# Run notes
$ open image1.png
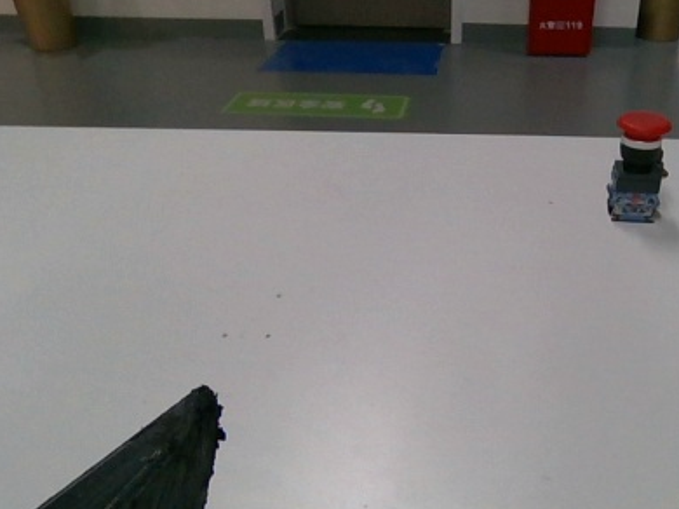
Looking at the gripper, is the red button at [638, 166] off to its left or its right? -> right
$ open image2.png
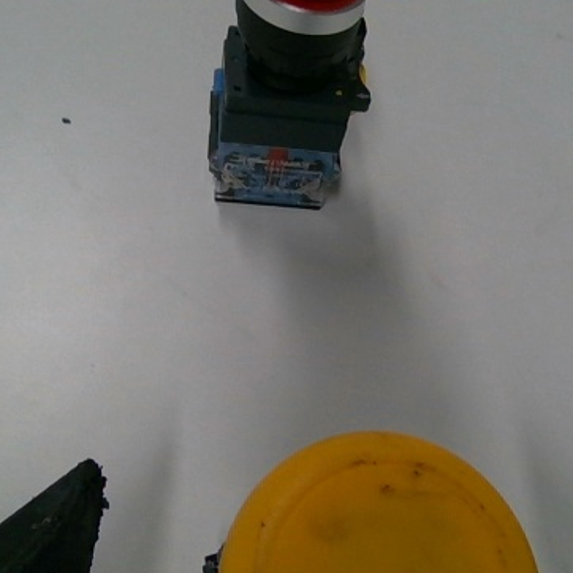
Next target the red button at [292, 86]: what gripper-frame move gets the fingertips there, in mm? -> left by 11 millimetres, then up by 48 millimetres, then forward by 82 millimetres
